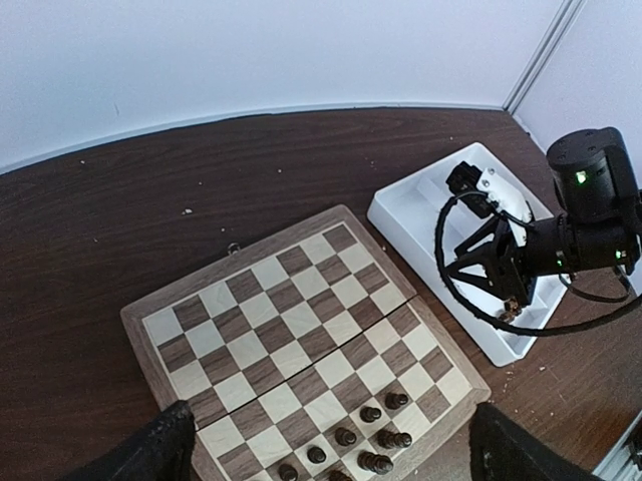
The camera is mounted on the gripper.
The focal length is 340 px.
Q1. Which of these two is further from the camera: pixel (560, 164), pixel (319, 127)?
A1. pixel (319, 127)

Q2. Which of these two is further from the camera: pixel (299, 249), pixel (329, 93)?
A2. pixel (329, 93)

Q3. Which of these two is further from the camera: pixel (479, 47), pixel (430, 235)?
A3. pixel (479, 47)

